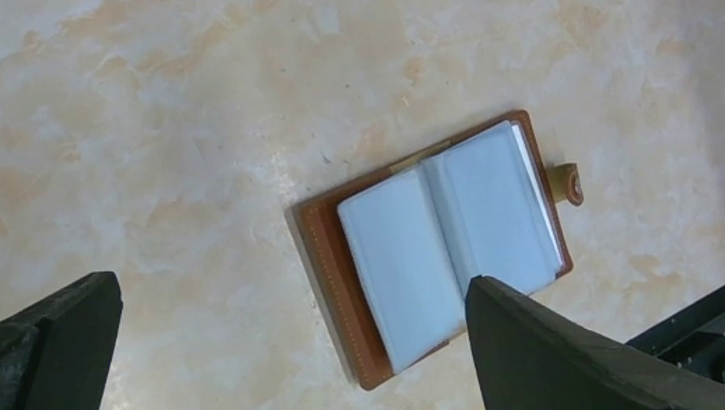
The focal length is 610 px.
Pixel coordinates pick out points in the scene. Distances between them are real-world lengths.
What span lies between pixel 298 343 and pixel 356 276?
0.045 m

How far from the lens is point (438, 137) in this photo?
1.139 ft

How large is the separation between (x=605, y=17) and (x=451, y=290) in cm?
20.8

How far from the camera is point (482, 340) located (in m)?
0.139

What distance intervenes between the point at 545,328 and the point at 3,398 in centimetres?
9.0

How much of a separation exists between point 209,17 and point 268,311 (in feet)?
0.480

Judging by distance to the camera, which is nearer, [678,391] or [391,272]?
[678,391]

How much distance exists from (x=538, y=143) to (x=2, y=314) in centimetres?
30.6

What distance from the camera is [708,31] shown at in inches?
17.88

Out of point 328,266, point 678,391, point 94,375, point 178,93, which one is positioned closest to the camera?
point 678,391

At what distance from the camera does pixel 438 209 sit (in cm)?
33.6

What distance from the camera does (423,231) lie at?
32.9 cm

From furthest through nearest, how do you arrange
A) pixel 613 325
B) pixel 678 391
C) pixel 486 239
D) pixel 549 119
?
pixel 613 325 → pixel 549 119 → pixel 486 239 → pixel 678 391

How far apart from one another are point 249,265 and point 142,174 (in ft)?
0.224

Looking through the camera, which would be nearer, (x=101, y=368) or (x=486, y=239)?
(x=101, y=368)

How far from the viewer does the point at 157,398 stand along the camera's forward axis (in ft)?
0.894

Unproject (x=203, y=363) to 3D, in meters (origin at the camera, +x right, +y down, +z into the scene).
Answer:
(-0.077, 0.076, 0.283)

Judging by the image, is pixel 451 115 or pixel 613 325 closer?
pixel 451 115

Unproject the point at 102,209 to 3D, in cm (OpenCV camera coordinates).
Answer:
(-11.7, 0.2, 26.1)

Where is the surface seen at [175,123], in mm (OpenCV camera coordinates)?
(-88, -38, 277)

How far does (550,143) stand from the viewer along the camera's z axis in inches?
15.18

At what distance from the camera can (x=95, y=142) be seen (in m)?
0.259

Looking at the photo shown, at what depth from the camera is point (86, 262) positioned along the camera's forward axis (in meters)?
0.257
